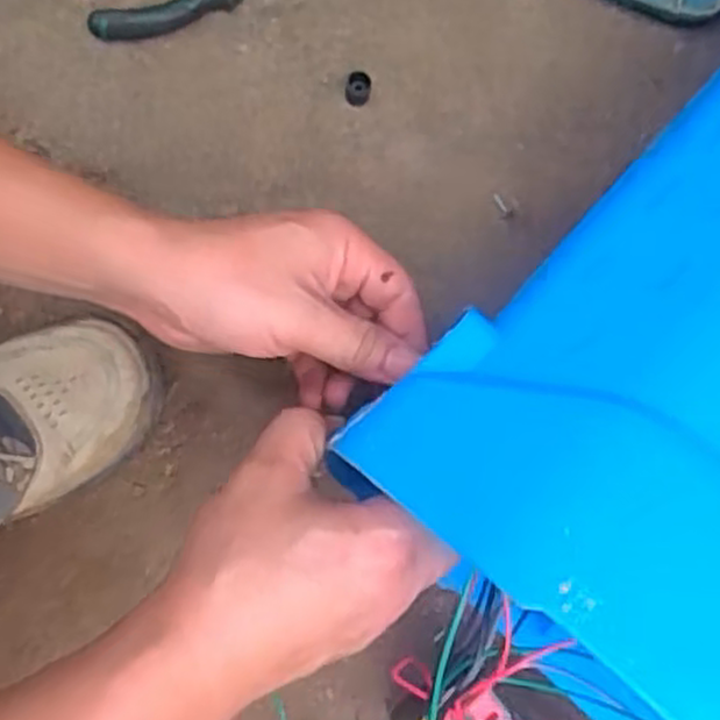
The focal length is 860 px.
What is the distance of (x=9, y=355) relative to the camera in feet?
1.748

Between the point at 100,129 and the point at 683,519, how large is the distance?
376mm

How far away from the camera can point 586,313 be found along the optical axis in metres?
0.328

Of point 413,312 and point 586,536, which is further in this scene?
point 413,312

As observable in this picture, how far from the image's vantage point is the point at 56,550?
1.856 ft

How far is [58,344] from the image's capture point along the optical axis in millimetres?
532

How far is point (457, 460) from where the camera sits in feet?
0.997

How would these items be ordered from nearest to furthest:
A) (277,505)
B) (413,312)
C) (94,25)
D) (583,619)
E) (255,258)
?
(583,619), (277,505), (255,258), (413,312), (94,25)

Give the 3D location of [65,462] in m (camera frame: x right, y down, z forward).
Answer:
(-0.180, 0.063, 0.521)

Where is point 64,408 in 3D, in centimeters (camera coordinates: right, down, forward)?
(-18.0, 3.0, 51.9)

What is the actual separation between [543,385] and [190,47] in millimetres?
320

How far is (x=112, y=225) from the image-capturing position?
33.9cm

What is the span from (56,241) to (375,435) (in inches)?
5.89

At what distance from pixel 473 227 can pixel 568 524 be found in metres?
0.244

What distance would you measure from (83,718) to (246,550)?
0.239 feet

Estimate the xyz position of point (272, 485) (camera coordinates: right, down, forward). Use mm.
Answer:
(-32, 46, 315)

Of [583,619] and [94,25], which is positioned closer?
[583,619]

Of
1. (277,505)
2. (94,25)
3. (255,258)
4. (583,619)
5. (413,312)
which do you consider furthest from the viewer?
(94,25)

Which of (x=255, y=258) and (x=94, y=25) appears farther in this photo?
(x=94, y=25)

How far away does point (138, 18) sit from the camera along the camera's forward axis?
1.597ft

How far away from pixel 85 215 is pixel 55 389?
0.213 m

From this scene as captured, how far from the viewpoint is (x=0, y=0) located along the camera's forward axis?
509mm

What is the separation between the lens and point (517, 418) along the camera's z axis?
308mm
